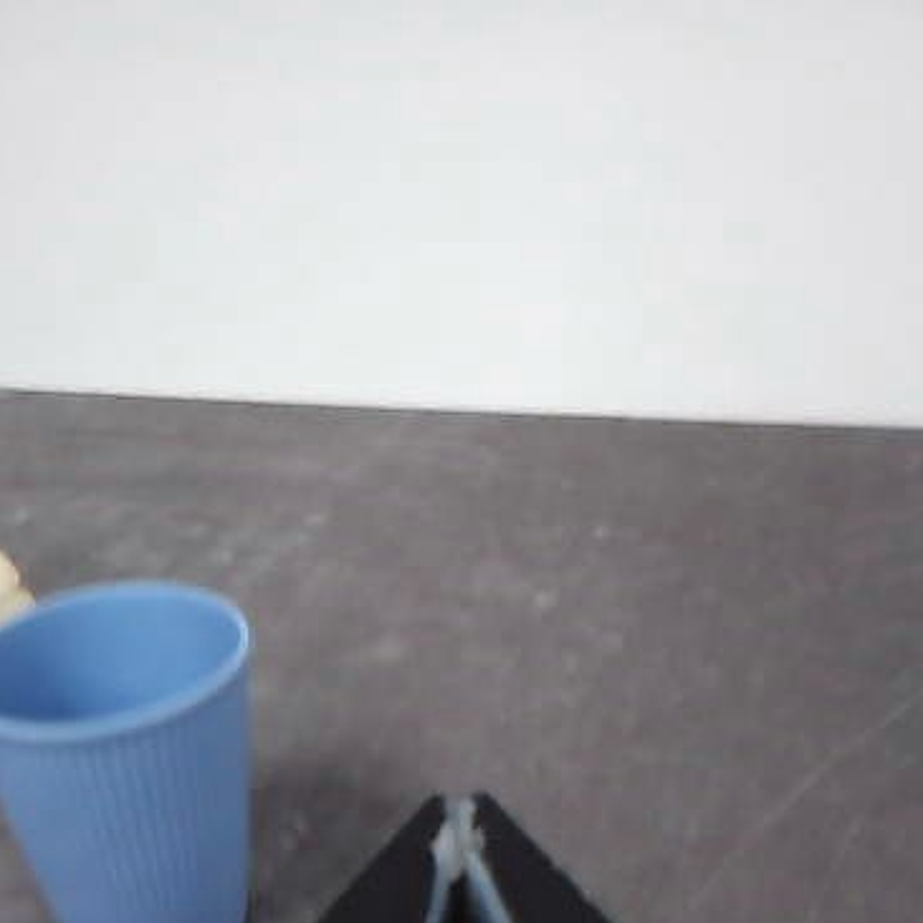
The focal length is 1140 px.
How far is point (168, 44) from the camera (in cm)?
74.1
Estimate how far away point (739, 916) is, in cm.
37.0
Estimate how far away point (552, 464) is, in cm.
71.9
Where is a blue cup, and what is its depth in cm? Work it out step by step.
Pixel: (127, 802)
Opposite edges: (16, 835), (246, 724)
Size in pixels = sqrt((246 - 16)**2 + (835 - 724)**2) = 255 px
True size ~ 6.8 cm
Distance from the camera = focal length * true size / size in pixels = 1140 * 6.8 / 255 = 30.4 cm
